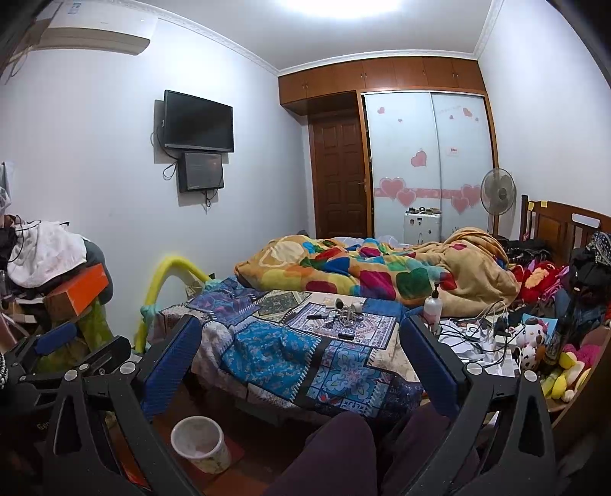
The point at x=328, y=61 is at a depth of 2.163 m.
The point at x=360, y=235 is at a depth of 3.233 m.
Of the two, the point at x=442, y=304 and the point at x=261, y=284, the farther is the point at x=261, y=284.
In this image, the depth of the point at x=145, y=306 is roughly 1.150 m.
